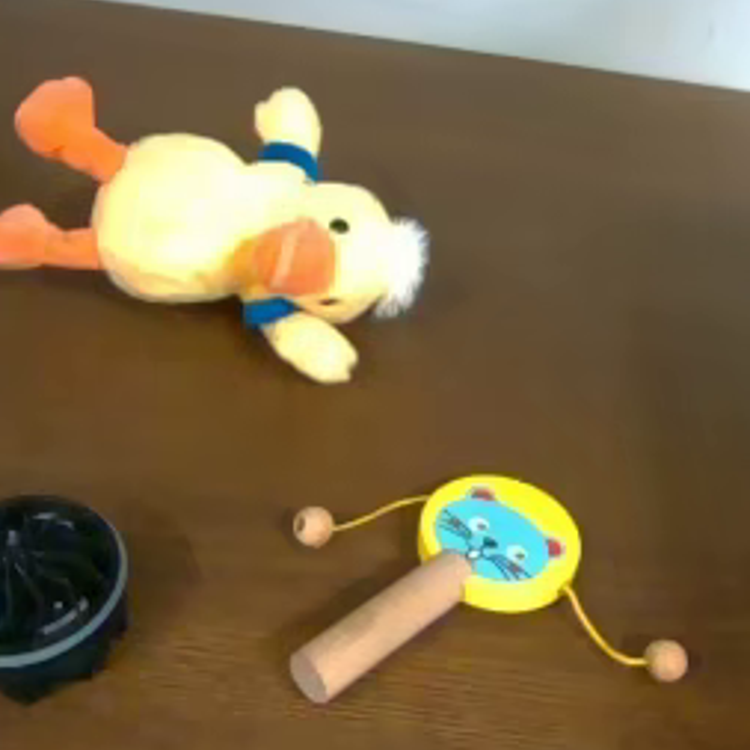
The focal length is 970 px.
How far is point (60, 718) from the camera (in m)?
0.24
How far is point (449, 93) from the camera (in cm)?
54.8
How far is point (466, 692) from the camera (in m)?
0.26
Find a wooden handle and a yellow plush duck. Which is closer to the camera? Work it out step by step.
Wooden handle: pixel (360, 638), depth ≈ 25.1 cm
Yellow plush duck: pixel (217, 229), depth ≈ 33.7 cm
Comparison: 25.1 < 33.7
Answer: wooden handle
